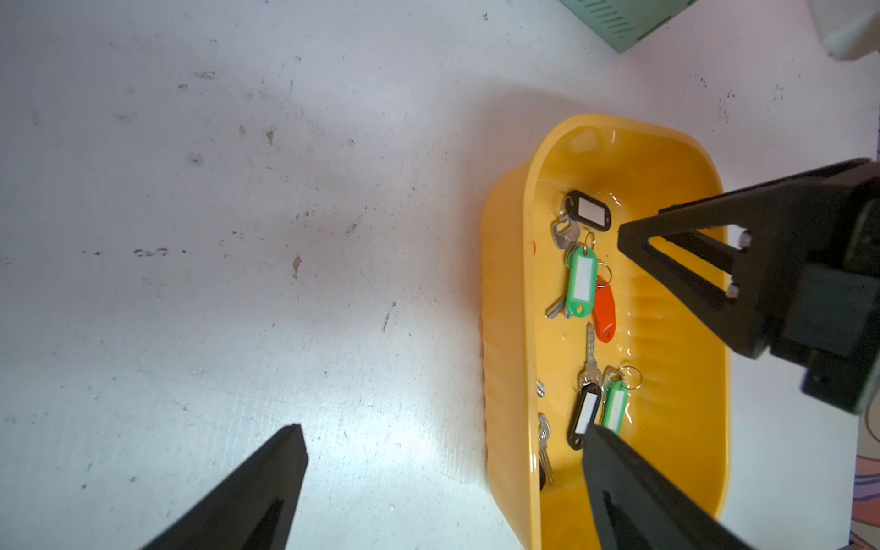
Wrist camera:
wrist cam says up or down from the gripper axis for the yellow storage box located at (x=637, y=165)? Up
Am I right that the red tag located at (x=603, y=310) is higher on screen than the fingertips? Yes
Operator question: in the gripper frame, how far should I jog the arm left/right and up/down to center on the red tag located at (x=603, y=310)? Right 12.8 centimetres and down 4.7 centimetres
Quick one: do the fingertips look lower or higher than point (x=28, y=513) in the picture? Higher
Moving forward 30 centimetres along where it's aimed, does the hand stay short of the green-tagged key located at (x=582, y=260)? No
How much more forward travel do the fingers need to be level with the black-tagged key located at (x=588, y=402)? 10.2 centimetres
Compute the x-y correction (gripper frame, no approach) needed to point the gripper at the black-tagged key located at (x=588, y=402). Right 11.1 centimetres and down 9.9 centimetres
